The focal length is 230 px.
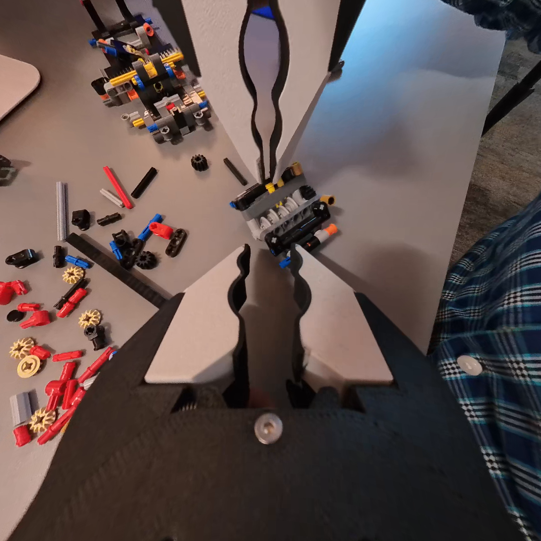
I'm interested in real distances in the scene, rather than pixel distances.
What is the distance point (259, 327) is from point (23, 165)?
243 millimetres

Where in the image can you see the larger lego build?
[152,88]

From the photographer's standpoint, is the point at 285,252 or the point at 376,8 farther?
the point at 376,8

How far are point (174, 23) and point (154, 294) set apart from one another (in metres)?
0.136

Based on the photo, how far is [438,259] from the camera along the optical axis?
0.174 meters

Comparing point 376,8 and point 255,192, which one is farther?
point 376,8

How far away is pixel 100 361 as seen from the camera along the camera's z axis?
0.460 feet

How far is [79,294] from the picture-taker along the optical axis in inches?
6.06

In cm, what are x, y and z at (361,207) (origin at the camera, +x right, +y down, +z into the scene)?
(7.6, -5.2, 18.9)

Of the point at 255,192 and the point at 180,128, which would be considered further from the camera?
the point at 180,128

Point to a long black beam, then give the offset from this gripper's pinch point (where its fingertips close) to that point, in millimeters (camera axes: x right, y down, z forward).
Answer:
[117,269], offset (-107, 15, 6)

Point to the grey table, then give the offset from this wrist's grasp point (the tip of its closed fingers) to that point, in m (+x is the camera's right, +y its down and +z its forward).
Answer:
(380, 140), offset (0.104, -0.107, 0.062)

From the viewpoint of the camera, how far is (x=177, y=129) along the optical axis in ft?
0.663

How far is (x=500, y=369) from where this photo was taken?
10.1cm

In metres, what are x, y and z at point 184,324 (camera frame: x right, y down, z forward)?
(-0.030, 0.019, 0.079)

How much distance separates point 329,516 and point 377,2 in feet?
1.565

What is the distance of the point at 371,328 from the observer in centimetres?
7.8

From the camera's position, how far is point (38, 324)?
0.484ft

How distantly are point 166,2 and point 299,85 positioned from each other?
0.058 m

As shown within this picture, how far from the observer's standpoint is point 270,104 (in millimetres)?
226
